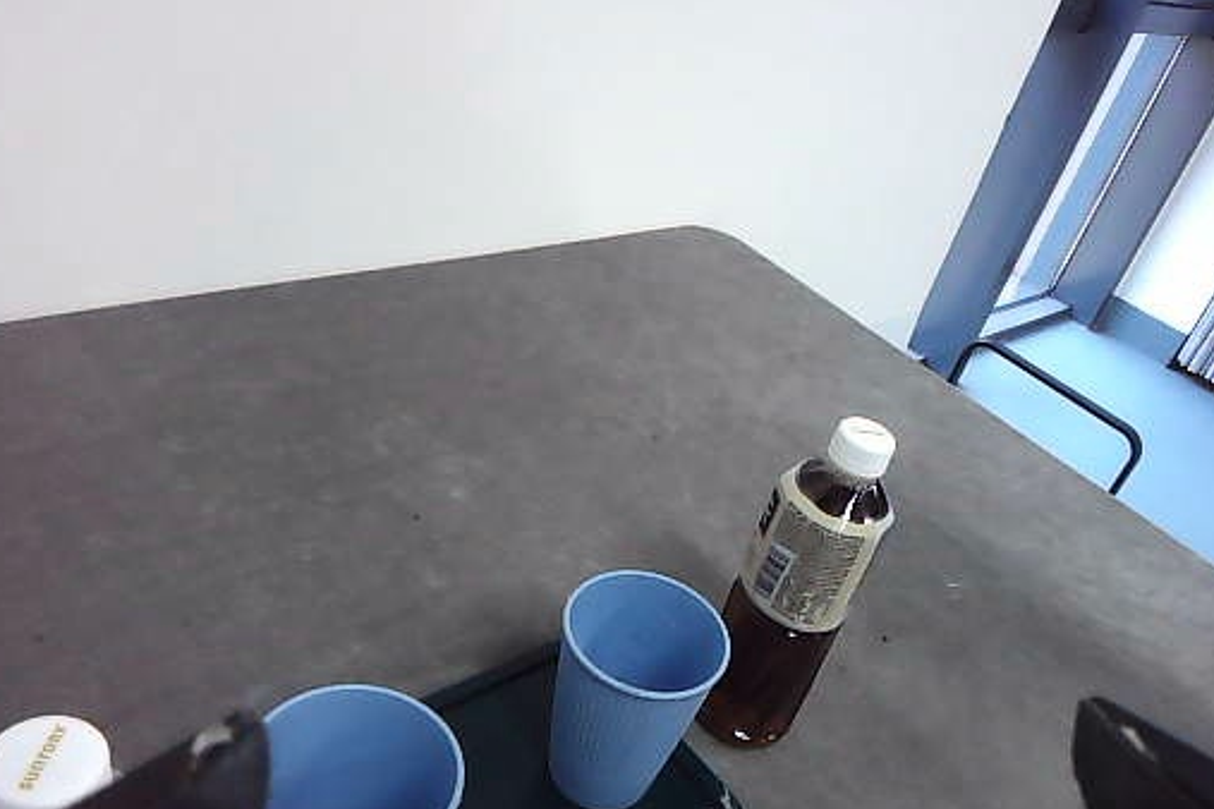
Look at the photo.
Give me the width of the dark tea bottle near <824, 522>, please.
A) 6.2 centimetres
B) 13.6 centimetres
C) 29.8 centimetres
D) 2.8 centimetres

A) 6.2 centimetres

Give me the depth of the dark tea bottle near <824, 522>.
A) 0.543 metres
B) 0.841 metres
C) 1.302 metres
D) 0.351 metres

A) 0.543 metres

